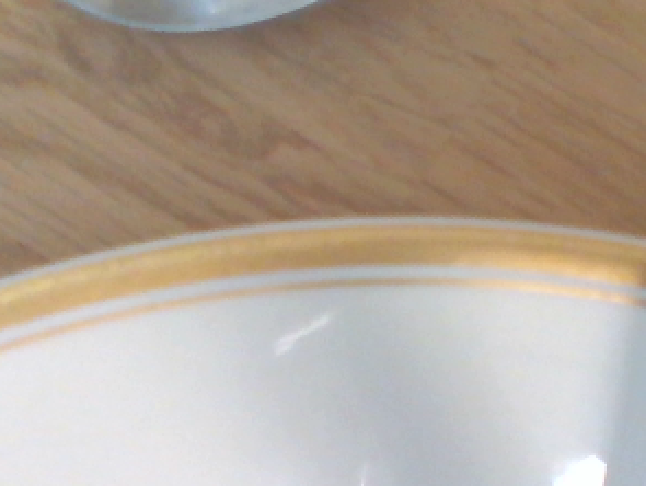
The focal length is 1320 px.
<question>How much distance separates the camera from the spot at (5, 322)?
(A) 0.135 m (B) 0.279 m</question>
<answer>A</answer>
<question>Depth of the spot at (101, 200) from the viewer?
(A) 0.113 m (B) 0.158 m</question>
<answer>B</answer>
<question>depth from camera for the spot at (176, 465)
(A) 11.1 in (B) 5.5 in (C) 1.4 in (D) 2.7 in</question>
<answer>B</answer>
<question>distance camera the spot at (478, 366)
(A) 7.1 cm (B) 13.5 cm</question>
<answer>B</answer>
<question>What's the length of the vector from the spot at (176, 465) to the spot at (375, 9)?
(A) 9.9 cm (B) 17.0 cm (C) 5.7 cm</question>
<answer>C</answer>
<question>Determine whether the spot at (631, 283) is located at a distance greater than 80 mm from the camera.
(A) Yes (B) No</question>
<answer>A</answer>
